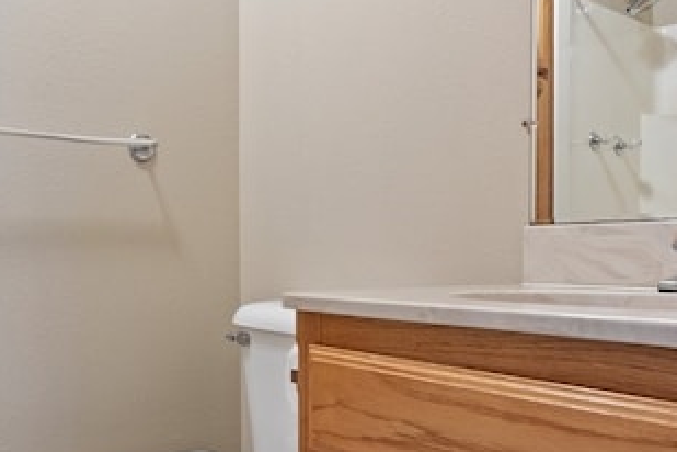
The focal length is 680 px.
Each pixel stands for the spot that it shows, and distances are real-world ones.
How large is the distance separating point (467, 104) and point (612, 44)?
0.24 m

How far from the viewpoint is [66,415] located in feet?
4.81

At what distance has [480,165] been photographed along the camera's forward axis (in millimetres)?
1339

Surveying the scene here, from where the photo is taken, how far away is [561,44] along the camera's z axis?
127cm

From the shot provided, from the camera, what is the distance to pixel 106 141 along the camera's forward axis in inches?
60.9

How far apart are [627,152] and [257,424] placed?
846 millimetres

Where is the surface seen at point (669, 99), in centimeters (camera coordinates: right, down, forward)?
(48, -18, 116)

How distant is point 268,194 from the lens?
1754 millimetres

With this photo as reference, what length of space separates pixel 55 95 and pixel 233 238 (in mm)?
587

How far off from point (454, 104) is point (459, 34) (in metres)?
0.13

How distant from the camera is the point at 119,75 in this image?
5.27 ft

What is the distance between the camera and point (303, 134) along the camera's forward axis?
167cm

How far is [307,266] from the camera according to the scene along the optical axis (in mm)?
1634

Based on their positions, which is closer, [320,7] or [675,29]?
[675,29]

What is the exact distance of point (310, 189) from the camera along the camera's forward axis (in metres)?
1.65

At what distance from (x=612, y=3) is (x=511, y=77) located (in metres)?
0.18

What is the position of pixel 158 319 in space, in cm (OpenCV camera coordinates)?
(-45, 23, 164)

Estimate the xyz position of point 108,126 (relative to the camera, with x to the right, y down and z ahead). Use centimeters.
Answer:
(-55, -24, 158)

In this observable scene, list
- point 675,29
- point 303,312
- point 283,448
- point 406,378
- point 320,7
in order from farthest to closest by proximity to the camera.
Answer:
point 320,7 > point 283,448 > point 675,29 > point 303,312 > point 406,378

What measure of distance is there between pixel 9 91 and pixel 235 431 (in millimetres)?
1033

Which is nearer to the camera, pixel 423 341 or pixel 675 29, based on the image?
pixel 423 341

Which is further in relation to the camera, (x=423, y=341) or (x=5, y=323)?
(x=5, y=323)

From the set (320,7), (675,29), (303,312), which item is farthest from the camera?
(320,7)
